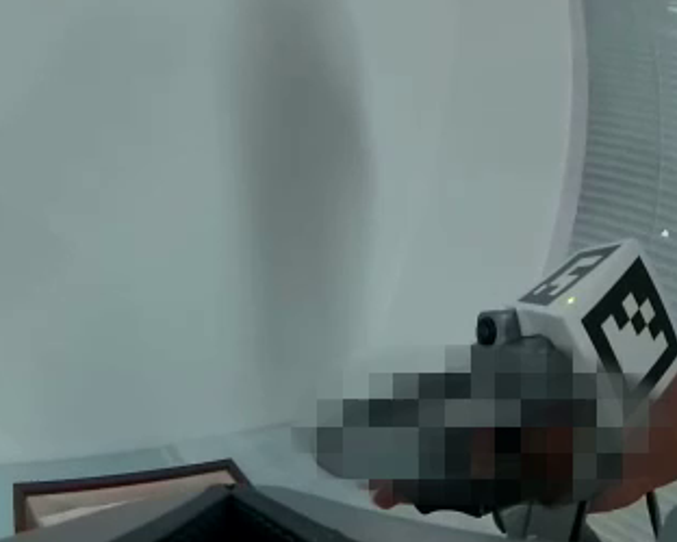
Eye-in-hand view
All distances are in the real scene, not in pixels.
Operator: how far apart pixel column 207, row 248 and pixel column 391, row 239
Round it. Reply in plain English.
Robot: roughly 43 cm
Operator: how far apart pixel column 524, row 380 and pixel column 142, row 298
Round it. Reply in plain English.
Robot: roughly 35 cm
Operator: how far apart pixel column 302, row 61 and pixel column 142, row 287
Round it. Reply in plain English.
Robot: roughly 38 cm
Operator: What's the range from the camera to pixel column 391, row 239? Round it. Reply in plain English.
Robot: Somewhere near 71 cm.
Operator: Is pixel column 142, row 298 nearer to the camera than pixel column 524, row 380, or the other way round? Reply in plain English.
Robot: The nearer one is pixel column 524, row 380.
